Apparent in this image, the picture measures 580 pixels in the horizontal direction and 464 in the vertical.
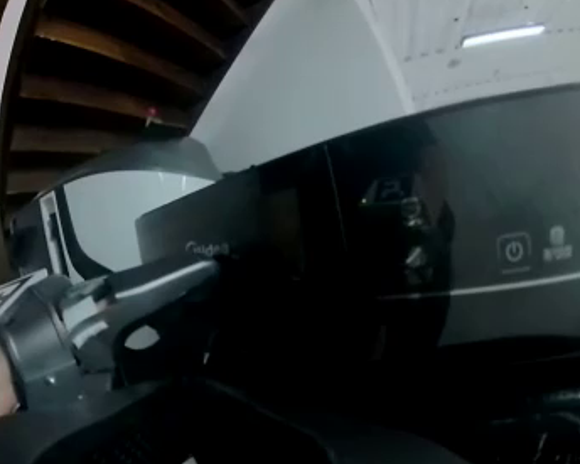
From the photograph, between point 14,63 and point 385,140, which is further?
point 14,63

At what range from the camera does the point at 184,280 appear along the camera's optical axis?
155mm

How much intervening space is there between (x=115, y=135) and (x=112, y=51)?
1.861 ft

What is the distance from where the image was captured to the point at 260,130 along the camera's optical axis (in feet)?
5.42

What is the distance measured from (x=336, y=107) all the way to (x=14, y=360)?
1.75 m

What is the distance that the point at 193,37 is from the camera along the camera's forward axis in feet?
3.97

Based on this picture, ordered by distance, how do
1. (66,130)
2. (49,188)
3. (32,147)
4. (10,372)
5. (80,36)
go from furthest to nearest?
(66,130) > (32,147) > (80,36) > (49,188) > (10,372)

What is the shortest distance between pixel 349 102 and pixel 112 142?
4.858ft

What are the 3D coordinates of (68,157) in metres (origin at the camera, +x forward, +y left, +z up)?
(1.059, 1.221, 0.475)

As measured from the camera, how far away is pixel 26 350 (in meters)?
0.07

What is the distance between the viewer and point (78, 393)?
0.279 feet

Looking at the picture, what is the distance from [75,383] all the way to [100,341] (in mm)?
28

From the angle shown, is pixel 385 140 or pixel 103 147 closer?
pixel 385 140

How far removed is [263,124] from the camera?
5.389ft

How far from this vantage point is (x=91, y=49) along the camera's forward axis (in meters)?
0.78

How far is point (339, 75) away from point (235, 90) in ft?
2.25

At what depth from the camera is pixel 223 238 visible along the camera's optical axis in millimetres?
179

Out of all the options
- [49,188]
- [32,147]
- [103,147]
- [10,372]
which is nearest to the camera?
[10,372]

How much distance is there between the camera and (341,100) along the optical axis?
60.66 inches

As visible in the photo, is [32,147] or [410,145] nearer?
[410,145]

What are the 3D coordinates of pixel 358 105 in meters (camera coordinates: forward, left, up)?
(1.529, -0.439, 0.745)

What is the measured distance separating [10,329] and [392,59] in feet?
6.76

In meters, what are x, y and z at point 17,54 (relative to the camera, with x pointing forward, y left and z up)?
(0.524, 0.999, 0.792)
